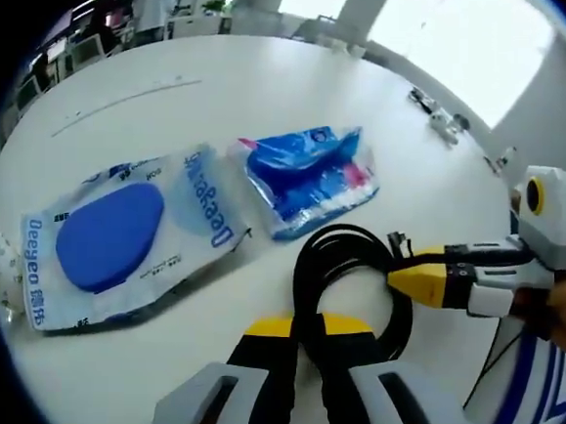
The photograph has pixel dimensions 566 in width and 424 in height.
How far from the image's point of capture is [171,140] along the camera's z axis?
18.5 centimetres

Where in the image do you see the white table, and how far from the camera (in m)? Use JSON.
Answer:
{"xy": [261, 93], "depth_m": 0.281}

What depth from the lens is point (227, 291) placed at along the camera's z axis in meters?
0.121

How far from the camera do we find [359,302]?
0.136m

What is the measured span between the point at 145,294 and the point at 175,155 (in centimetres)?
11.4

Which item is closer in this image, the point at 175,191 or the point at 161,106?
the point at 175,191

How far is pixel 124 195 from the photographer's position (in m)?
0.128

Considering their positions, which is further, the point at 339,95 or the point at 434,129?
the point at 434,129

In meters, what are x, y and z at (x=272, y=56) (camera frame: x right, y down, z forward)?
(-0.039, -0.422, 0.444)

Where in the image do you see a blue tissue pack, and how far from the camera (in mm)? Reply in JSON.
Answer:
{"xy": [305, 176], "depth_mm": 173}

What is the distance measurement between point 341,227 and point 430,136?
476mm

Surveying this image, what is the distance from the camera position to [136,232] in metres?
0.116

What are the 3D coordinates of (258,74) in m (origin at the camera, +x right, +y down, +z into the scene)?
(-0.052, -0.261, 0.331)

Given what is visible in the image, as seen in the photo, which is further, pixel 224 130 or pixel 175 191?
pixel 224 130

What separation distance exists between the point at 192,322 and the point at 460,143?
3.143 ft

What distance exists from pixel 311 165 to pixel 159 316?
15.9 cm

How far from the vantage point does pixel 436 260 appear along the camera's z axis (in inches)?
5.01

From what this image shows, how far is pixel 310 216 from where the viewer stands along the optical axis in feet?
0.540

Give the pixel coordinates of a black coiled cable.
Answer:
(344, 253)

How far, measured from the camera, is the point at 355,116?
314mm
